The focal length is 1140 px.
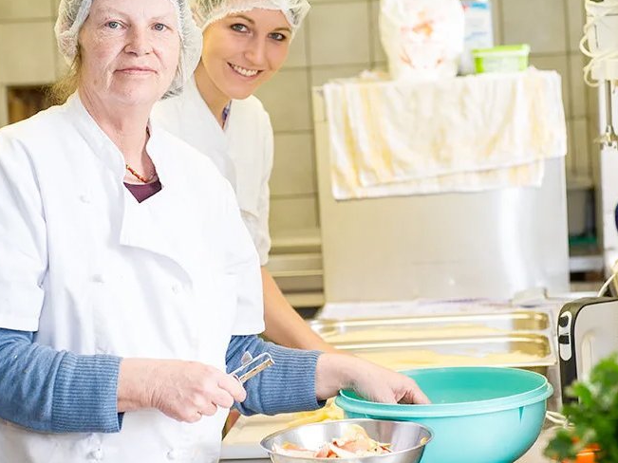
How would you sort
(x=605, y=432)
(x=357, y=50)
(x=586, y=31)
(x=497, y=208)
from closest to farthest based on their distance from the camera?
(x=605, y=432) < (x=586, y=31) < (x=497, y=208) < (x=357, y=50)

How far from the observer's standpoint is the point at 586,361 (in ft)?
6.17

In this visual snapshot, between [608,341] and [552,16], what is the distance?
2.40 m

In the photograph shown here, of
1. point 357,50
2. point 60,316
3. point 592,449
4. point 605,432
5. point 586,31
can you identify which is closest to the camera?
point 605,432

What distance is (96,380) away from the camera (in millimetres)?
1515

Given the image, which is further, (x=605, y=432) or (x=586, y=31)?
(x=586, y=31)

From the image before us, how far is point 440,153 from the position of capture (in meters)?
3.07

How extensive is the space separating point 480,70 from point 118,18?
1.59 meters

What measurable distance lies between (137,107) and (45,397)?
470mm

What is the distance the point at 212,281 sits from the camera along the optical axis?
178cm

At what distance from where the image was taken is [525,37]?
409 cm

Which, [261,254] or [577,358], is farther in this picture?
[261,254]

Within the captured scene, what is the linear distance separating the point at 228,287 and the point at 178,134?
0.66m

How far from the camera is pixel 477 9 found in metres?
3.29

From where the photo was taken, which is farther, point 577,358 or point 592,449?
point 577,358

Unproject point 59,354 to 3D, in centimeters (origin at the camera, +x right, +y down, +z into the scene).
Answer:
(-34, 17, 154)

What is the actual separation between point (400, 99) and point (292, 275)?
2.75 ft

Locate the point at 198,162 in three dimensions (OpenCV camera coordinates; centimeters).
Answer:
(-18, -11, 186)

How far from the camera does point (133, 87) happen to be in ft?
5.55

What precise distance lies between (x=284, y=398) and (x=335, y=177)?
53.6 inches

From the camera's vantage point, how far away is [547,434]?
6.13 feet

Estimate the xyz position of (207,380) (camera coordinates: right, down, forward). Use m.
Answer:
(-0.13, 0.19, 1.48)

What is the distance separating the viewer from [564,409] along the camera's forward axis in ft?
3.14
